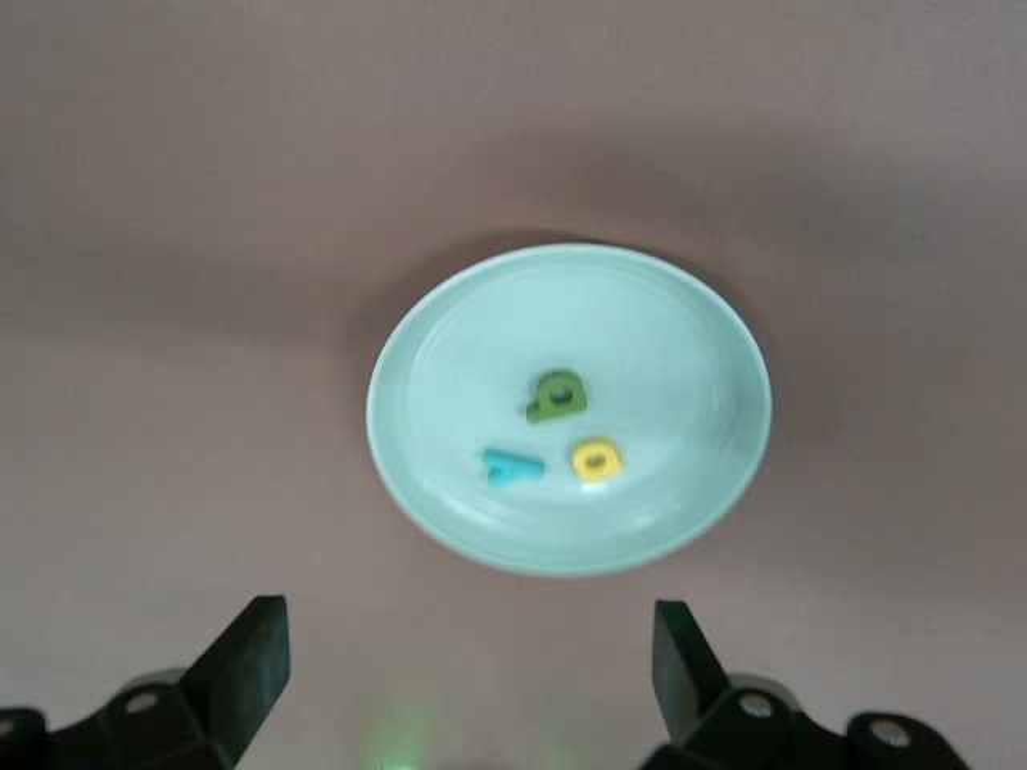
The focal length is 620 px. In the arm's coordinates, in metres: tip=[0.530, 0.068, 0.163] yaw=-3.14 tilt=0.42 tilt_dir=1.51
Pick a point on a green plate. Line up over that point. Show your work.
Green plate: pixel (466, 337)
Going straight down, the gripper lands at: (500, 342)
Gap right in the image ≈ -0.017 m
Gap up in the image ≈ 0.003 m
Image right, in the arm's axes = (cos(yaw), sin(yaw)) = (cos(-3.14), sin(-3.14)) = (-1.000, -0.002)
Image up, in the arm's axes = (-sin(yaw), cos(yaw)) = (0.002, -1.000)
Move = gap right · image right + gap up · image up = -0.017 · (-1.000, -0.002) + 0.003 · (0.002, -1.000) = (0.017, -0.003) m
Target = tip + move = (0.530, 0.068) + (0.017, -0.003) = (0.547, 0.065) m
Length of the move = √(0.017² + (-0.003)²) = 0.017 m
Lined up already (within 0.02 m)? 0.017 < 0.02, so yes
